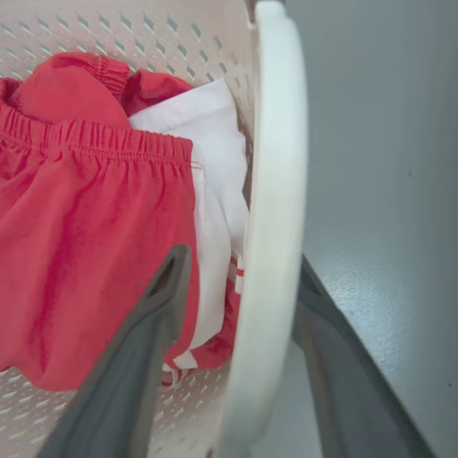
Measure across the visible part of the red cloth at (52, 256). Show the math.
True span ~ 17.1 cm
Opposite edges: (42, 387), (69, 56)
Apparent span = sqrt((69 - 42)**2 + (387 - 56)**2) = 332 px
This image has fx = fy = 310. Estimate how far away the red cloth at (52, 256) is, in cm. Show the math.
Depth = focal length * true span / apparent span = 310 * 17.1 / 332 = 16.0 cm
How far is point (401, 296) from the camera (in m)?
0.19
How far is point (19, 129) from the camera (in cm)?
16.3
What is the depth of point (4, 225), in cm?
15.2
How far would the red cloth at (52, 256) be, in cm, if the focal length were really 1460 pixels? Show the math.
Depth = focal length * true span / apparent span = 1460 * 17.1 / 332 = 75.2 cm
